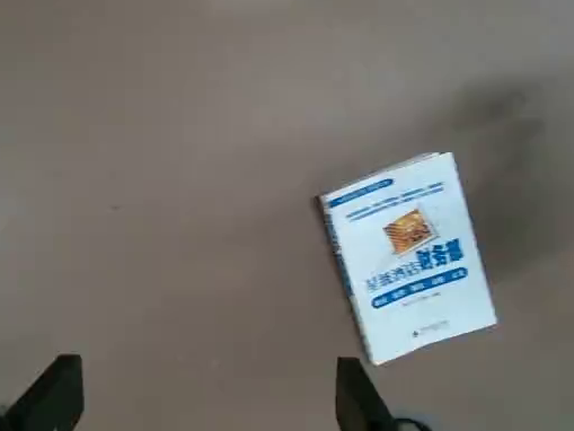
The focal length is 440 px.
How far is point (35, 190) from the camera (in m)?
0.475
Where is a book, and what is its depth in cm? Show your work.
Position in the image: (399, 229)
Opposite edges: (383, 170), (435, 341)
Span in the image = √((435 − 383)² + (341 − 170)²) = 179 px
Actual span ≈ 25.0 cm
Distance from the camera = focal length × actual span ÷ span in the image = 440 × 25.0 ÷ 179 = 61.5 cm
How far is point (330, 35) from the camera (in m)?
0.547
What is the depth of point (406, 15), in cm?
57.2
